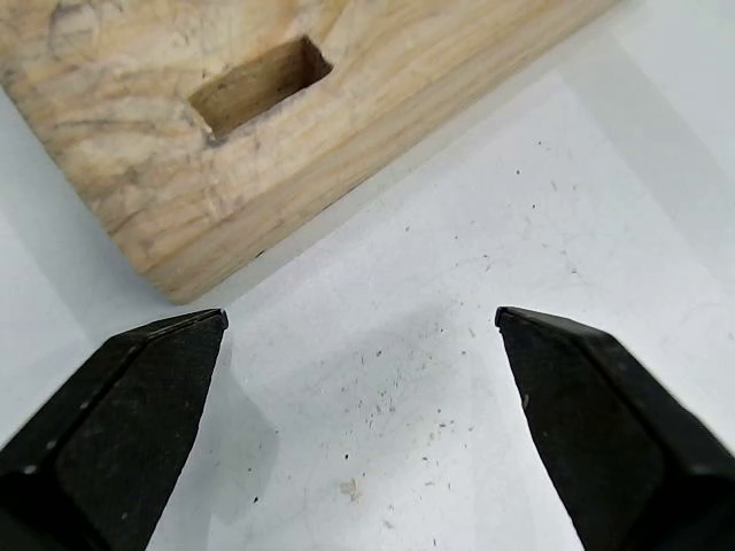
<question>Tell me how far it is between the spot at pixel 416,95 and the seat board at 172,137. Give it in inches. Digits only.</question>
<answer>2.4</answer>
<question>The spot at pixel 178,25 is how far from the camera? Give it in inches. Digits only.</question>
<answer>3.2</answer>
